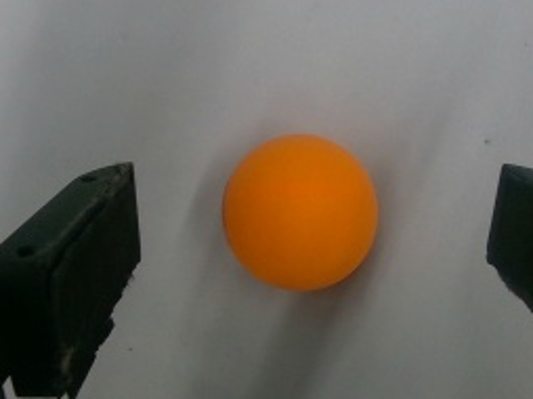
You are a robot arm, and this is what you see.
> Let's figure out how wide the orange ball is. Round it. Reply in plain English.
The real width of the orange ball is roughly 4 cm.
